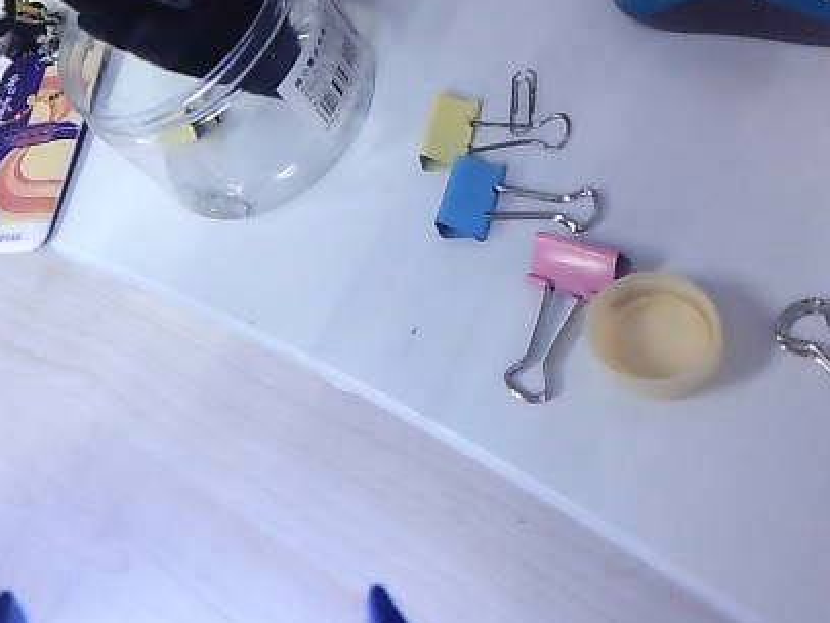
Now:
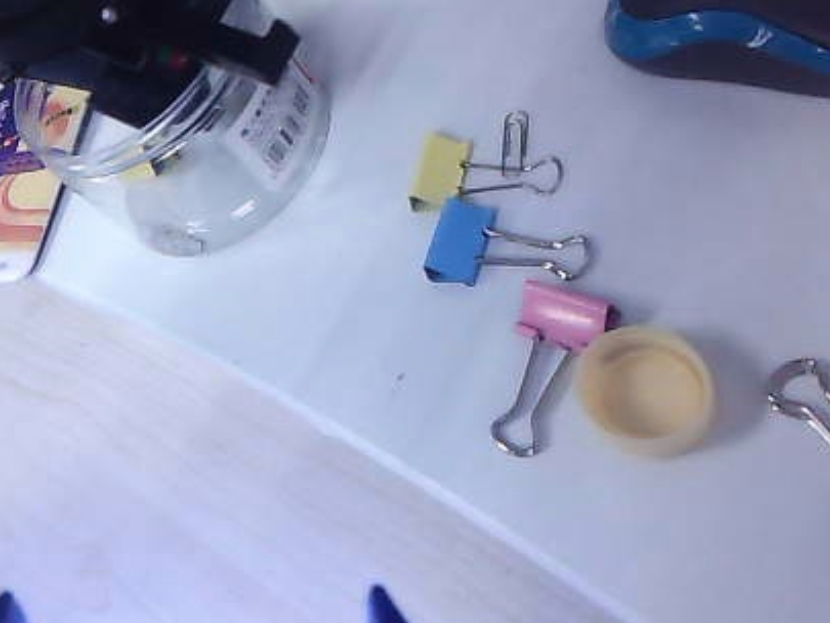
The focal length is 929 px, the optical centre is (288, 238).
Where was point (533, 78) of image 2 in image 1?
[540, 37]
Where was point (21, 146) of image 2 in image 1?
[32, 119]
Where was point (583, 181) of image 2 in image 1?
[591, 136]
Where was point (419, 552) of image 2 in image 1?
[433, 504]
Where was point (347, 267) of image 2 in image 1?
[359, 227]
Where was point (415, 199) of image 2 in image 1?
[425, 158]
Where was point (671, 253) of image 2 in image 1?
[679, 202]
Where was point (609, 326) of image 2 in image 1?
[619, 274]
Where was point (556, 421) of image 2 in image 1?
[568, 366]
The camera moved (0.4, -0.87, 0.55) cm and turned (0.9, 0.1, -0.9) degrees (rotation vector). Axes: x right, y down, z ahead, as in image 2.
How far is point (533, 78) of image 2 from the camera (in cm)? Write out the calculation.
Match in image 1: (540, 37)
Lens distortion: small
Corrected for the turn = (540, 37) rotated by (-0.9, -0.1, 0.9) degrees = (540, 56)
Shift in y = 56 - 78 = -22 px
Pixels from centre = 56 - 238 = -182 px
Depth = (focal length * move down - pixels from centre * move ahead) / shift = (929 * (-0.87) - (-182) * 0.55) / (-22) = (-808.23 - (-100.1)) / (-22) = -708.13 / (-22) = 32.2 cm
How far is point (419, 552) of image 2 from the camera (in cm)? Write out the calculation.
Match in image 1: (433, 504)
Lens distortion: small
Corrected for the turn = (433, 504) rotated by (-0.9, -0.1, 0.9) degrees = (428, 522)
Shift in y = 522 - 552 = -30 px
Pixels from centre = 522 - 238 = 284 px
Depth = (focal length * move down - pixels from centre * move ahead) / shift = (929 * (-0.87) - 284 * 0.55) / (-30) = (-808.23 - 156.2) / (-30) = -964.43 / (-30) = 32.1 cm
